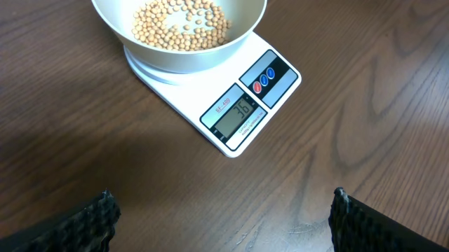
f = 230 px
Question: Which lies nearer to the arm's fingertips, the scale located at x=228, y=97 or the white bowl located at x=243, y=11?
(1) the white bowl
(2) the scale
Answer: 2

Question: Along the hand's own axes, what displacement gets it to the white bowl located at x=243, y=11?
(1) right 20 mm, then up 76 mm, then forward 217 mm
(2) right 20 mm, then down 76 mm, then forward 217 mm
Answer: 1

